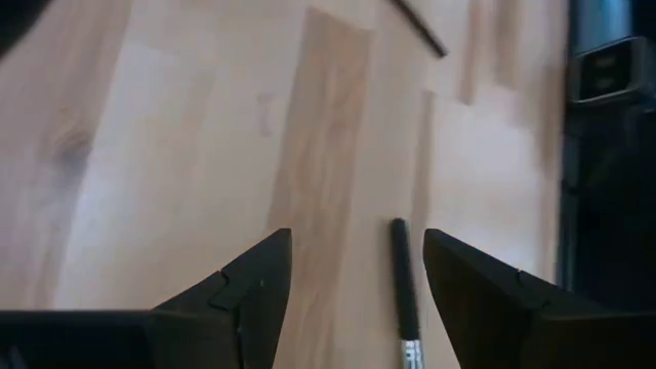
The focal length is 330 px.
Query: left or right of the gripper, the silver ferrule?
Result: Confirmed: right.
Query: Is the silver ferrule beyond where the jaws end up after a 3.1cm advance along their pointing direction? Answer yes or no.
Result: yes
